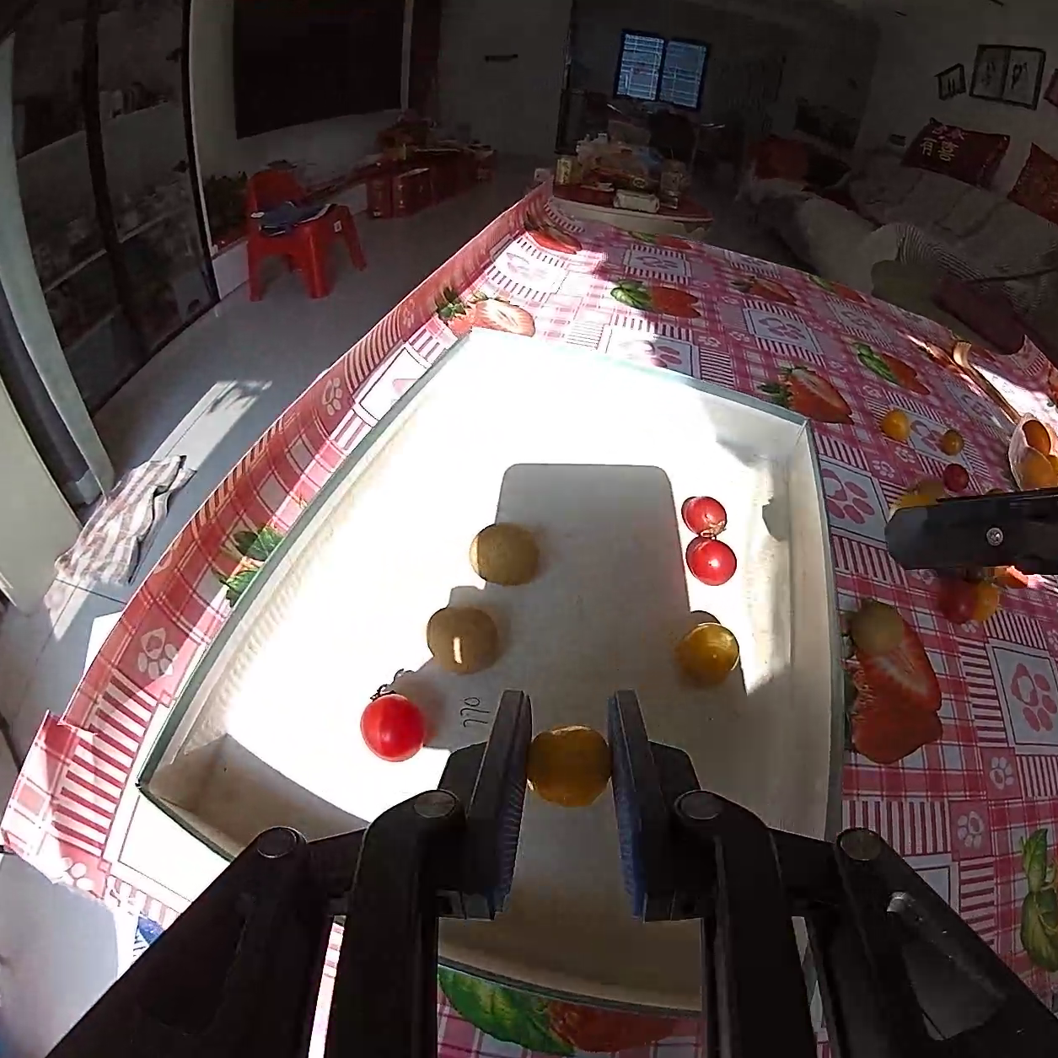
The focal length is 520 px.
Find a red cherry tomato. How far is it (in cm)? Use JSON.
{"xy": [389, 724], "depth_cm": 15.0}
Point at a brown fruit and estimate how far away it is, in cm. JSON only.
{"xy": [464, 636], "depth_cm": 17.2}
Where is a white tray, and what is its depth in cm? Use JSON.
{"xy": [581, 446], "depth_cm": 26.9}
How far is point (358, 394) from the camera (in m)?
0.250
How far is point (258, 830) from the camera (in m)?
0.135
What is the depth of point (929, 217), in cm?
161.8
